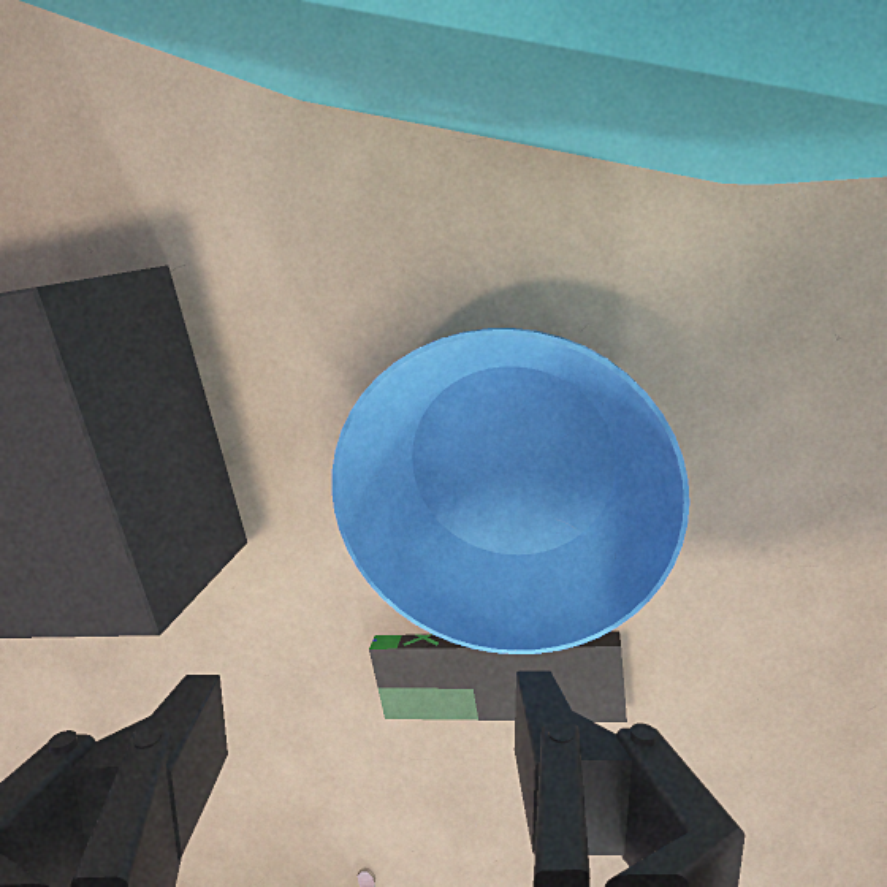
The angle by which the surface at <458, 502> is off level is 0°.
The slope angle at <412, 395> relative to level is 53°.
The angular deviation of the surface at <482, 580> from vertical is 36°.
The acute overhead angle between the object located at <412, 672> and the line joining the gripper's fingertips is 9°.
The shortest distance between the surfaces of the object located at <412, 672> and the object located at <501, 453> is 2.4 centimetres.
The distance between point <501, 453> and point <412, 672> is 8.9 centimetres.
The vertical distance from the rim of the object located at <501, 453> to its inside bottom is 2.9 centimetres.
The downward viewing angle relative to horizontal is 67°.
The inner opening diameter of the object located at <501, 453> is 9.2 centimetres.
